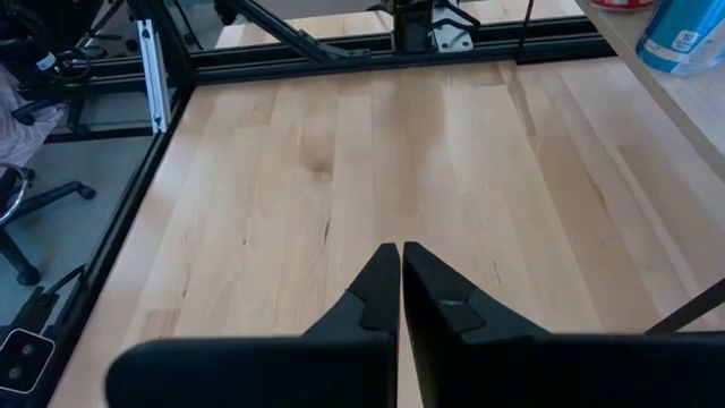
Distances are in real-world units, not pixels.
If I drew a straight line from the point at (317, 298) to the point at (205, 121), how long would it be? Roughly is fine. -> Around 331 millimetres
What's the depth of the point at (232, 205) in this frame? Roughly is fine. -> Around 423 millimetres
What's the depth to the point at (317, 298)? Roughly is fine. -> Around 343 millimetres
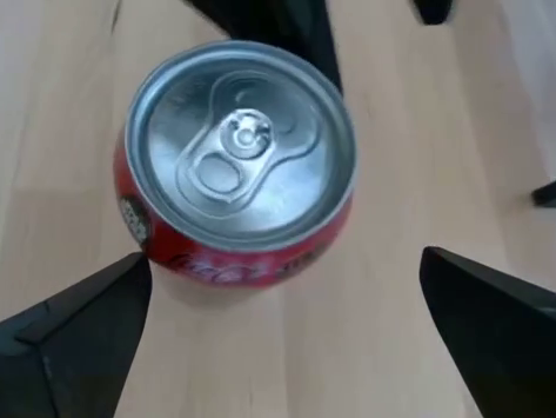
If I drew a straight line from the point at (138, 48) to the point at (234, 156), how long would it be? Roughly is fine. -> Around 169 millimetres
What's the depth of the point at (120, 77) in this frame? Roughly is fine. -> Around 219 millimetres
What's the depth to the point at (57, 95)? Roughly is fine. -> Around 206 millimetres
